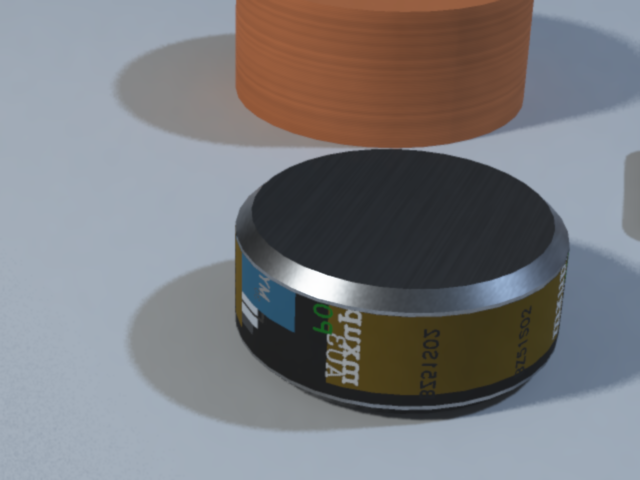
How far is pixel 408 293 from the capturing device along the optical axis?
33.4 cm

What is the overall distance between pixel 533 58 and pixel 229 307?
22.1 cm

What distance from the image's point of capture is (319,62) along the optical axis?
476 millimetres

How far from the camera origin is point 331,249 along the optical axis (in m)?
0.350

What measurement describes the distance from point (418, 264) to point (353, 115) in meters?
0.145

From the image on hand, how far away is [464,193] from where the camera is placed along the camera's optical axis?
1.242 ft

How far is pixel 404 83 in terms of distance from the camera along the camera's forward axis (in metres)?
0.475

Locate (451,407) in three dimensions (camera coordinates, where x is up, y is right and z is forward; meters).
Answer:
(-0.040, 0.032, 0.348)

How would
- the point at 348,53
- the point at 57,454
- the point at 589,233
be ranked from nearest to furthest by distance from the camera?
the point at 57,454
the point at 589,233
the point at 348,53

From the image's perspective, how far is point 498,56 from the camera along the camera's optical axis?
486mm

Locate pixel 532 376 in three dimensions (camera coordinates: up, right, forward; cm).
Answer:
(-3.4, 5.3, 35.9)

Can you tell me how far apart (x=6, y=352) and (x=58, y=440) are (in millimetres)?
41

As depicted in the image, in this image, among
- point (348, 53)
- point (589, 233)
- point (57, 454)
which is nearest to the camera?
point (57, 454)

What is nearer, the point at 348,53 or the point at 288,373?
the point at 288,373

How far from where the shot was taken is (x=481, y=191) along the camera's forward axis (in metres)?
0.380

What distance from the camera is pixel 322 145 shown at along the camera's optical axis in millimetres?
486

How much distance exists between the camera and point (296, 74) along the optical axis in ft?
1.585

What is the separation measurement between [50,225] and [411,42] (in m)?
0.130

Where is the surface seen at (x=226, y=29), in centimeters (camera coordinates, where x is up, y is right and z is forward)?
(8.4, -3.8, 58.1)

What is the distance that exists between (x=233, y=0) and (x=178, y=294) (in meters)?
0.244

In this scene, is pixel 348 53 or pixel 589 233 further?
pixel 348 53
